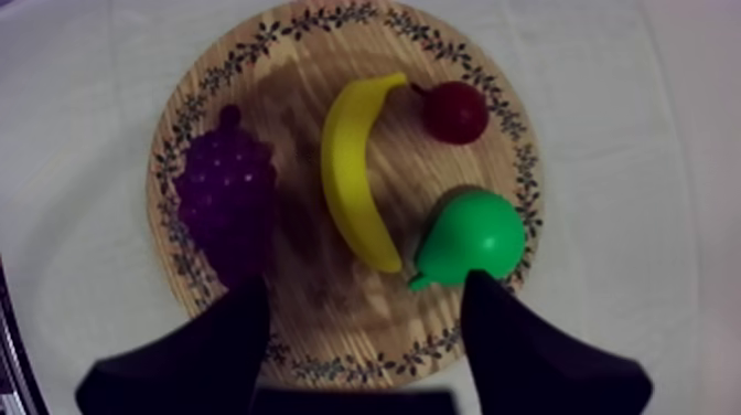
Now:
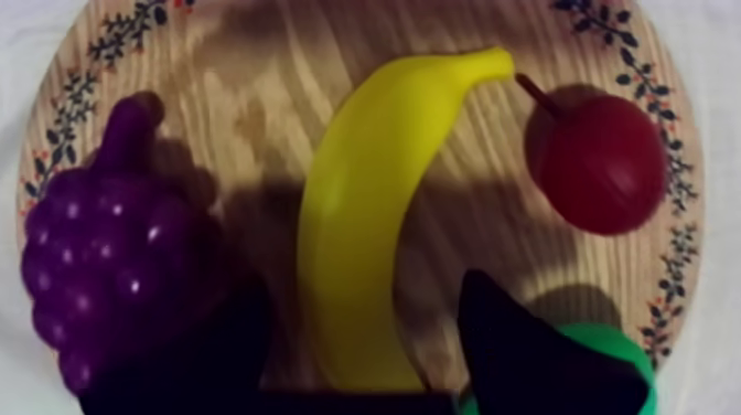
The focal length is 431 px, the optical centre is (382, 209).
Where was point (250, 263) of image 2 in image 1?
[291, 187]
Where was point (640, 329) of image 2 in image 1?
[512, 205]
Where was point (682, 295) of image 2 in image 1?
[535, 185]
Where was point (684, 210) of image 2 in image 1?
[519, 137]
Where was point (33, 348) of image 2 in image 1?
[140, 272]
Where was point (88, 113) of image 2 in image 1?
[200, 116]
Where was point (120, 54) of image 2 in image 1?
[218, 86]
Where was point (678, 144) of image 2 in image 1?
[505, 103]
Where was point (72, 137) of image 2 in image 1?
[190, 128]
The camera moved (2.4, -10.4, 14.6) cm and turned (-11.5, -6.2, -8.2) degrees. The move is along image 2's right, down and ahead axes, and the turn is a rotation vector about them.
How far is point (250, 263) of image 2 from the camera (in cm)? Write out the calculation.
Same point in image 1: (291, 187)
Lens distortion: small
Without the rotation = (291, 187) rotated by (11.5, 6.2, 8.2) degrees = (347, 90)
Shift in y = 90 − 263 = -173 px
Pixels from centre = 90 − 209 = -119 px
Depth = (focal length × move down − pixels from centre × move ahead) ÷ shift = (431 × (-10.4) − (-119) × 14.6) ÷ (-173) = (-4482.4 − (-1737.4)) ÷ (-173) = -2745 ÷ (-173) = 15.9 cm
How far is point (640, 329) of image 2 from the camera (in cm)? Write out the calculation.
Same point in image 1: (512, 205)
Lens distortion: too large to triangulate
Estimated depth ≈ 16.8 cm
